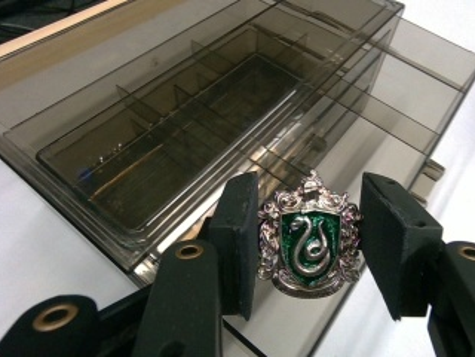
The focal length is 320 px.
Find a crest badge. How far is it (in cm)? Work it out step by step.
Location: (309, 229)
Edges: (260, 234), (356, 234)
Size in pixels = 356 - 260 = 96 px
Actual size: about 2.7 cm
Distance from the camera = focal length * actual size / size in pixels = 320 * 2.7 / 96 = 9.0 cm
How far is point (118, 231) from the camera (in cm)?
11.5
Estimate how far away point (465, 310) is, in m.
0.057
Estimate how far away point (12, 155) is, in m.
0.130
